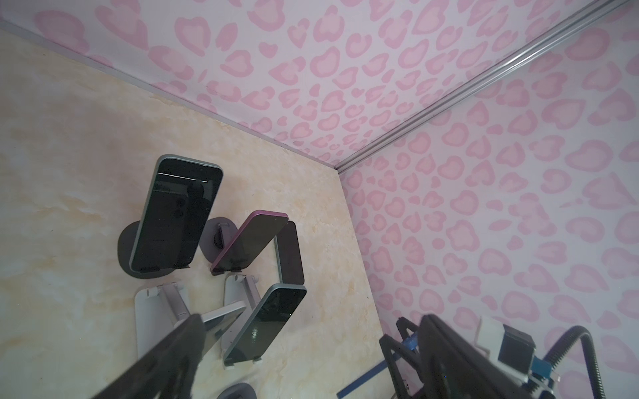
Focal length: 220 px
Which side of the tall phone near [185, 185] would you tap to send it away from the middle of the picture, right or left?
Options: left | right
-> right
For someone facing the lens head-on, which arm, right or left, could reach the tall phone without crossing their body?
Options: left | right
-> right
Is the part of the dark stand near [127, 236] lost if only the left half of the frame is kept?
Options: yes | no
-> no
